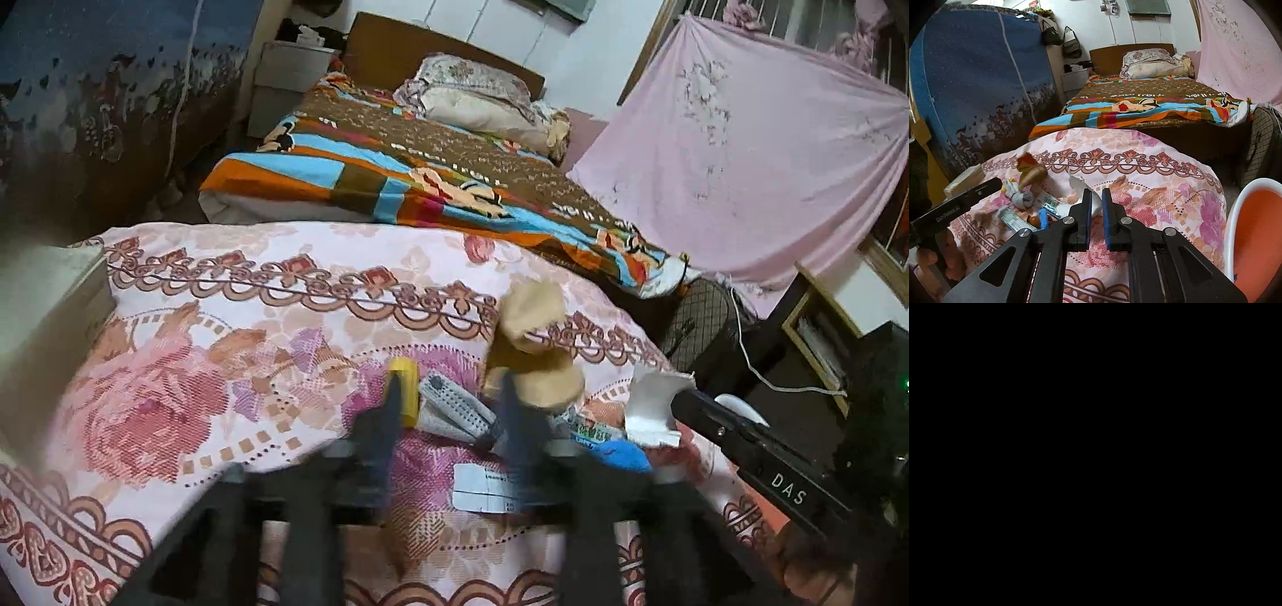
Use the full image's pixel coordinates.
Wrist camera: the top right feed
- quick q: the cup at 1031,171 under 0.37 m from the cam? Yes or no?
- yes
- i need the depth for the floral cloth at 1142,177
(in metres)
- roughly 0.160 m
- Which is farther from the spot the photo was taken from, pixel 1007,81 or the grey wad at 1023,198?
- pixel 1007,81
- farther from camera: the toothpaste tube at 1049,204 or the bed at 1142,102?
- the bed
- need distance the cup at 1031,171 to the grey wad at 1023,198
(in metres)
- roughly 0.036 m
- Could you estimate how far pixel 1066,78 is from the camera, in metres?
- roughly 1.904 m
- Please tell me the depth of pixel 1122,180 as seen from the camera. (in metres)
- roughly 0.164 m
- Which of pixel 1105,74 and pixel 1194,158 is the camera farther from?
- pixel 1105,74
